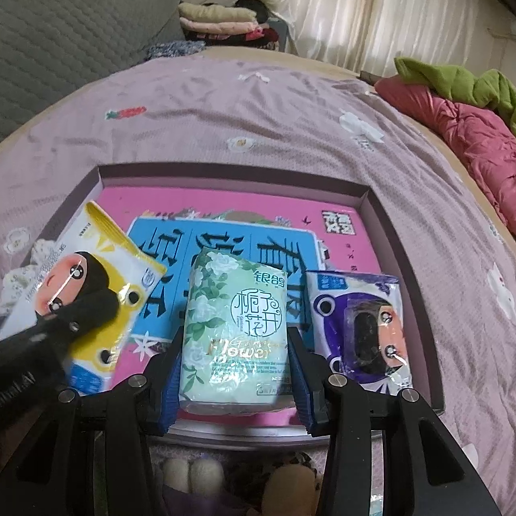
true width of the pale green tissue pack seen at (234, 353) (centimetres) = 4
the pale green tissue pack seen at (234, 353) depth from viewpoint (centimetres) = 10
